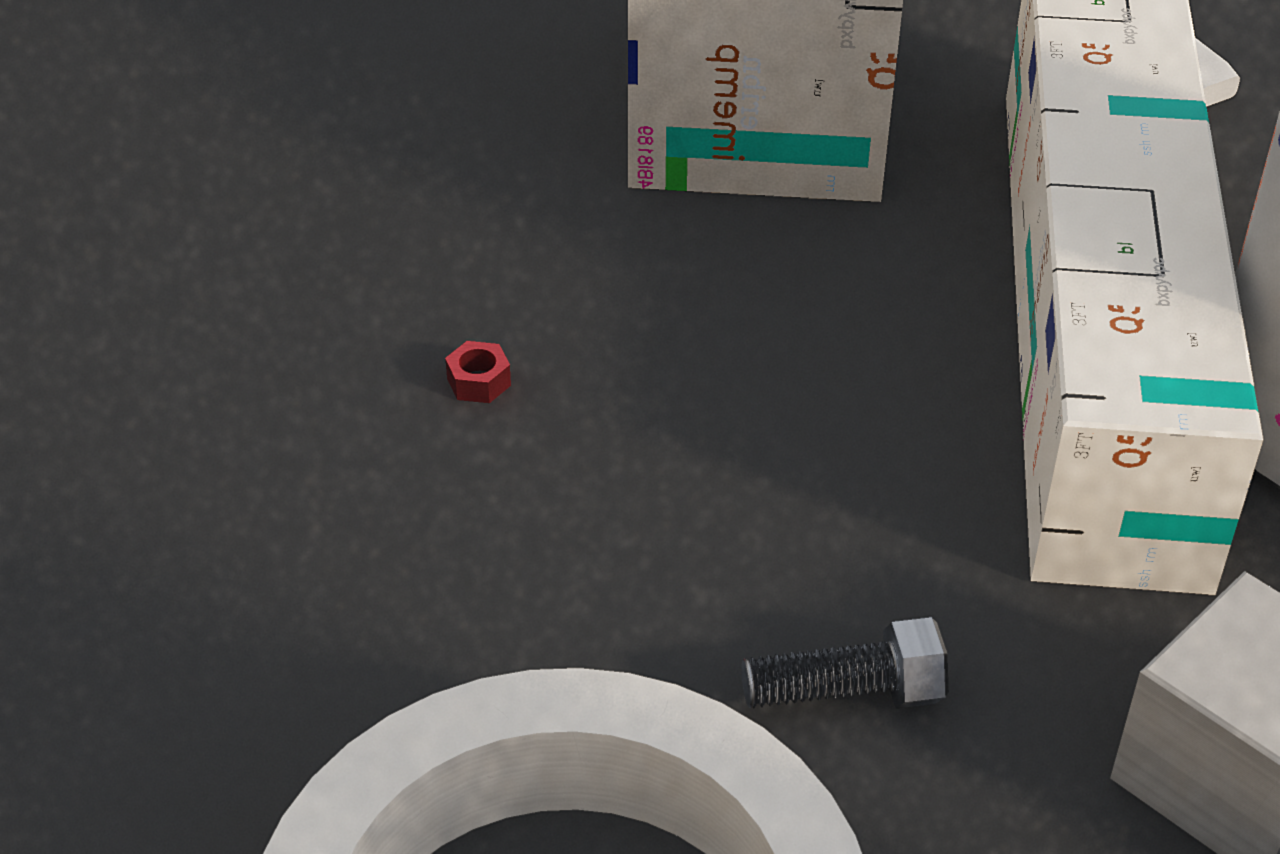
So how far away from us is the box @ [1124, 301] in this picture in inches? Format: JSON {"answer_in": 16.3}
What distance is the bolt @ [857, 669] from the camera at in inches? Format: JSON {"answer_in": 15.4}
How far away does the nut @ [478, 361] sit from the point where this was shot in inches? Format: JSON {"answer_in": 18.3}
